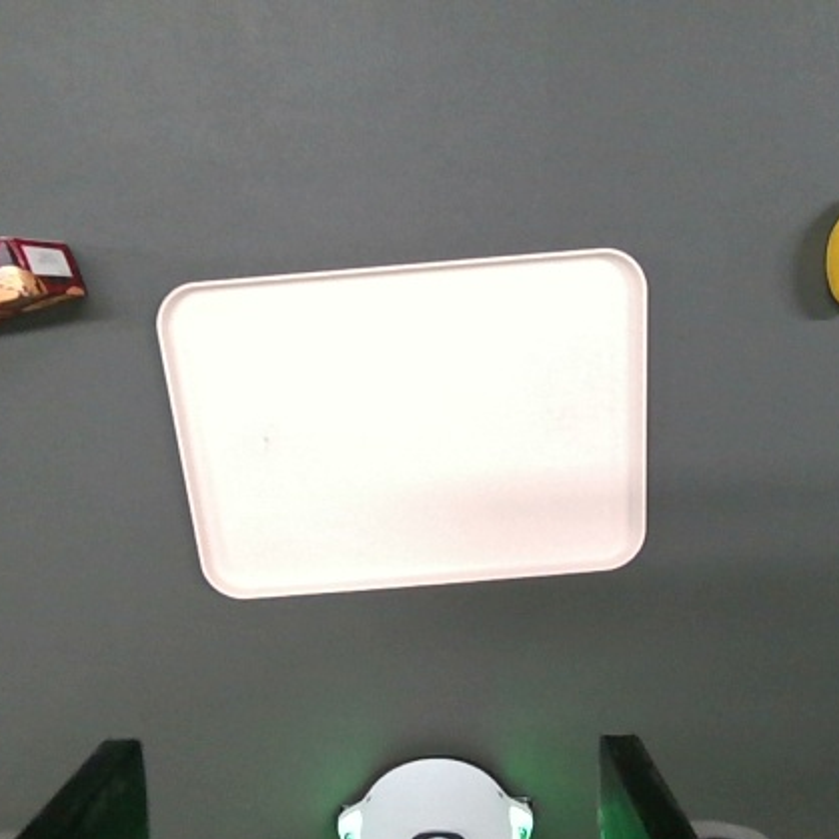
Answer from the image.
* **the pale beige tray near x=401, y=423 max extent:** 37.6 cm.
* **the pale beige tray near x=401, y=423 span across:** 25.9 cm.
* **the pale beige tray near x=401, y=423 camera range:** 62.3 cm.
